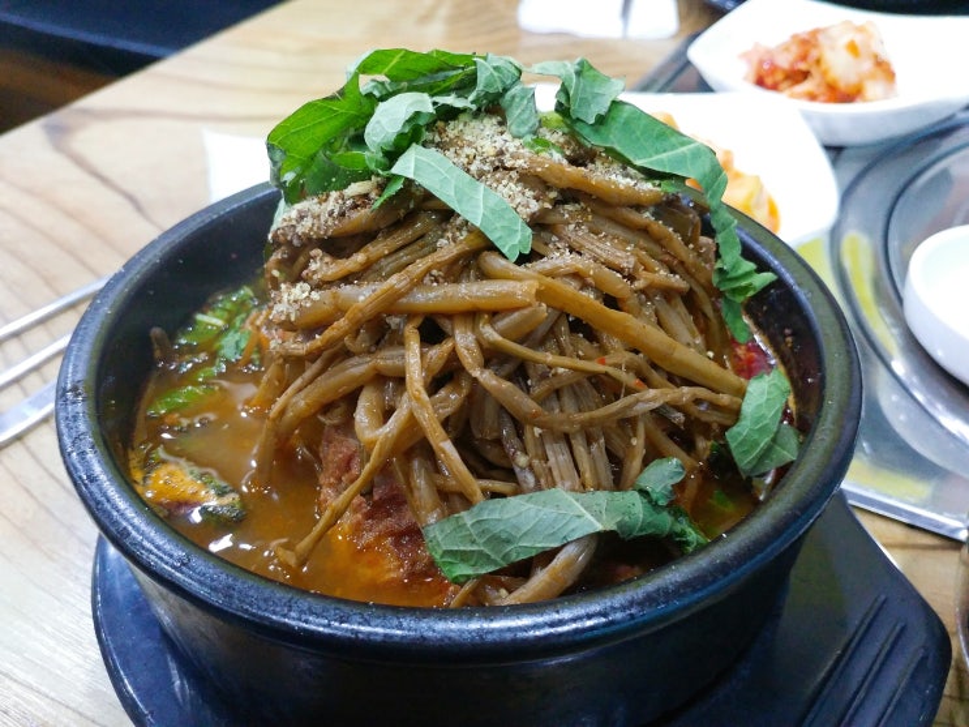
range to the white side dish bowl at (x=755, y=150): 43.5 centimetres
